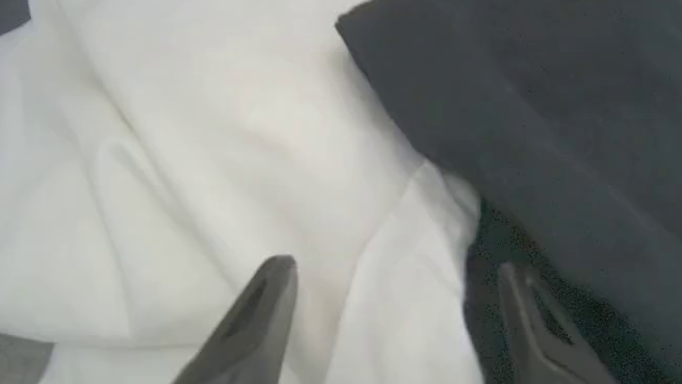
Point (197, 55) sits 17.0 centimeters from the camera.
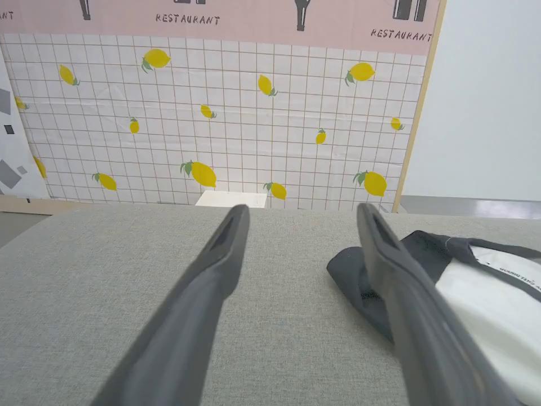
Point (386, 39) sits 74.0 centimeters from the camera.
